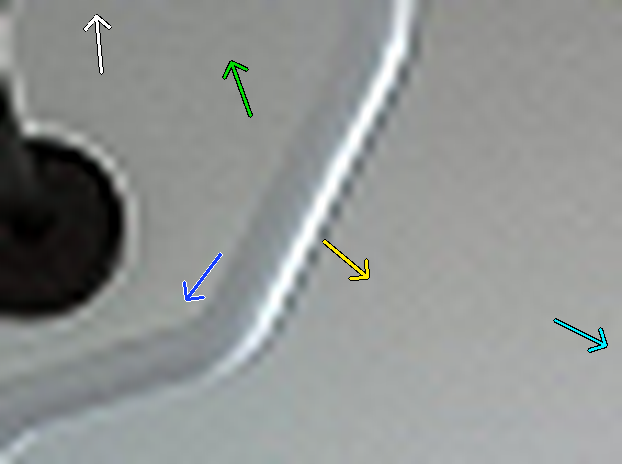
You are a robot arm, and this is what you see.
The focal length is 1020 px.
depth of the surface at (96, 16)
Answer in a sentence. I'd say 230 millimeters.
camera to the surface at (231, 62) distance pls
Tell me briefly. 231 millimeters from the camera.
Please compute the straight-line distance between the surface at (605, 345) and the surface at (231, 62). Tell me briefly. About 98 millimeters.
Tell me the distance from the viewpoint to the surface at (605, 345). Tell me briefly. 218 millimeters.
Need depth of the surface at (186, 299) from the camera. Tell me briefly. Somewhere near 213 millimeters.
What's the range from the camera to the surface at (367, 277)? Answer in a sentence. Its depth is about 219 millimeters.
